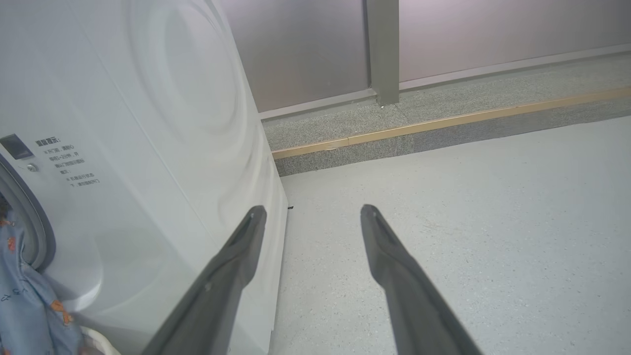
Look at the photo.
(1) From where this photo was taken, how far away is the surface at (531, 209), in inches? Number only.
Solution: 23.7
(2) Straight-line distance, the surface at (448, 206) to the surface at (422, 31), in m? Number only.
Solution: 0.770
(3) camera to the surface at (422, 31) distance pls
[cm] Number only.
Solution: 100.2
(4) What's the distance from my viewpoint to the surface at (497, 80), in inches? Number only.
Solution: 41.0
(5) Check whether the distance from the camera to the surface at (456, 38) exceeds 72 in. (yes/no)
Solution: no
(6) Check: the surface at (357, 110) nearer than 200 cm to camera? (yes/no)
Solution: yes
